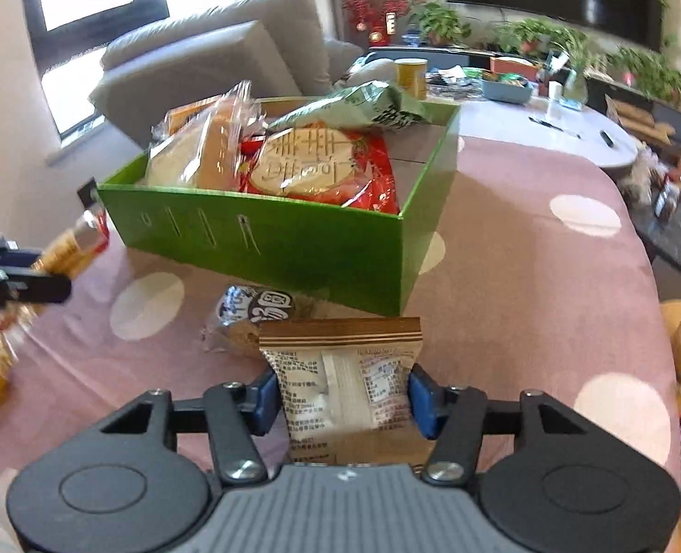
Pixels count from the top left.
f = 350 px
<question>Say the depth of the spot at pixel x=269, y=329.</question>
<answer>131 mm</answer>
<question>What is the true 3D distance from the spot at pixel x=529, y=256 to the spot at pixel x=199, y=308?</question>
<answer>234 mm</answer>
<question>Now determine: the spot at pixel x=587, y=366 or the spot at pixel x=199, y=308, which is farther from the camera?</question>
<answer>the spot at pixel x=199, y=308</answer>
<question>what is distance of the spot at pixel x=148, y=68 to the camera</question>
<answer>517 mm</answer>
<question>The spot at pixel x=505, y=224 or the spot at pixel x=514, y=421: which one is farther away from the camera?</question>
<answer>the spot at pixel x=505, y=224</answer>
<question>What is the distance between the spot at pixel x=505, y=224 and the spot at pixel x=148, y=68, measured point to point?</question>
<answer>688 mm</answer>
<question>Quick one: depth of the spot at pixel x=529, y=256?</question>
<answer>222 mm</answer>
